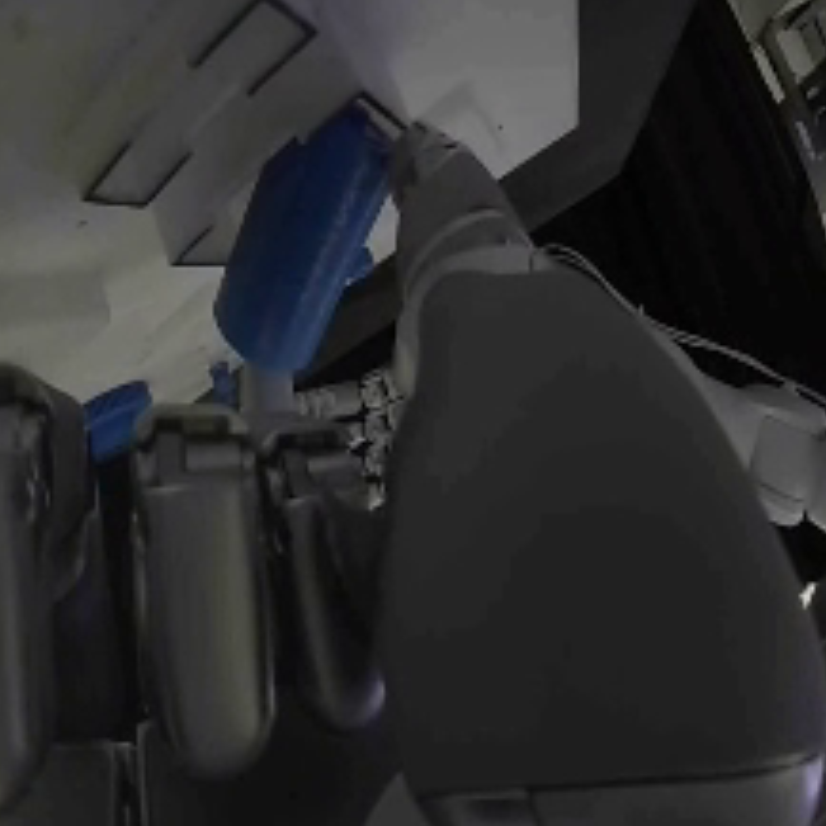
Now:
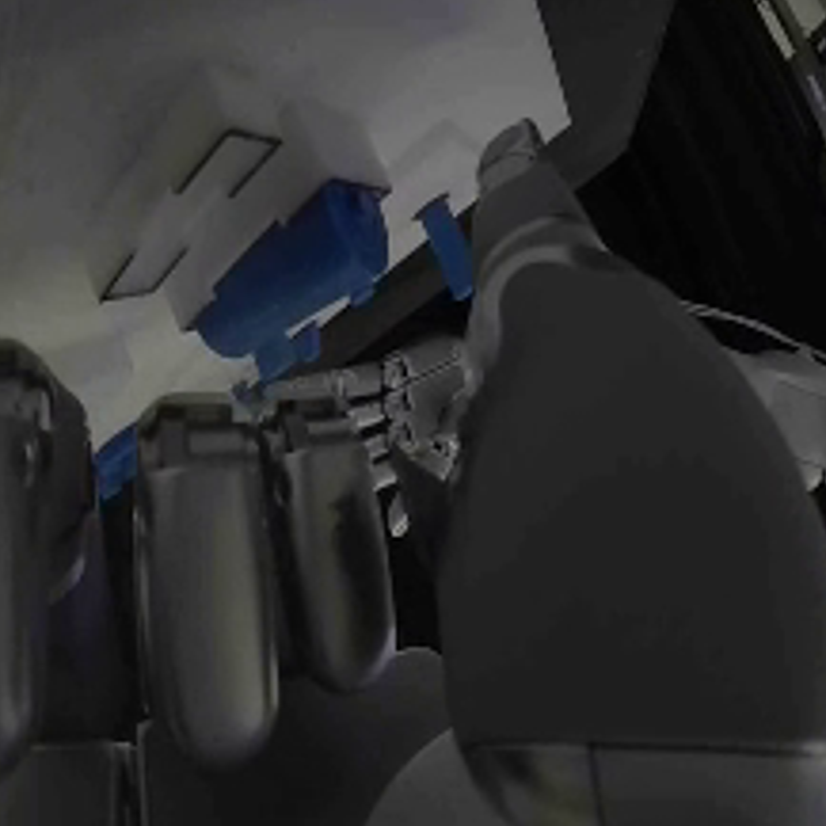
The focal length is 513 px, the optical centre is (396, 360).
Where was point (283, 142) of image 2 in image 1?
[316, 35]
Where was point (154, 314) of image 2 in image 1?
[142, 245]
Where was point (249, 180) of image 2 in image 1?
[270, 79]
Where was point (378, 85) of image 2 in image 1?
[410, 18]
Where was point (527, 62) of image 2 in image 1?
[552, 37]
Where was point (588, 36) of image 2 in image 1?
[611, 24]
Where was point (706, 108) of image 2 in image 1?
[694, 144]
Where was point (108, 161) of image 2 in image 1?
[113, 27]
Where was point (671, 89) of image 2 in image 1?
[662, 123]
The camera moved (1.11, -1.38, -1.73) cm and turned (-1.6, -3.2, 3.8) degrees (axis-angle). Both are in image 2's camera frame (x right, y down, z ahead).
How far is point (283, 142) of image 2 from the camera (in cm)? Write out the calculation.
Same point in image 1: (316, 35)
Lens distortion: too large to triangulate
Depth by eye ≈ 11.2 cm
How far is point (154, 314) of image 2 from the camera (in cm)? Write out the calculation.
Same point in image 1: (142, 245)
Lens distortion: too large to triangulate
Depth by eye ≈ 18.0 cm
